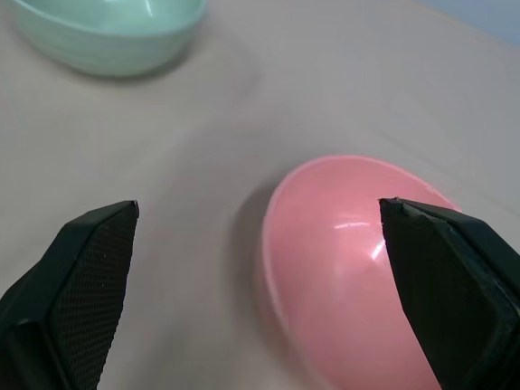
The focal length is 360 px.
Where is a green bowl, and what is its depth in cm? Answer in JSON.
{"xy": [99, 11], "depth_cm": 29.8}
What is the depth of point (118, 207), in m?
0.09
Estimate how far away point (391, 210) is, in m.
0.10
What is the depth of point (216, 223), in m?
0.22
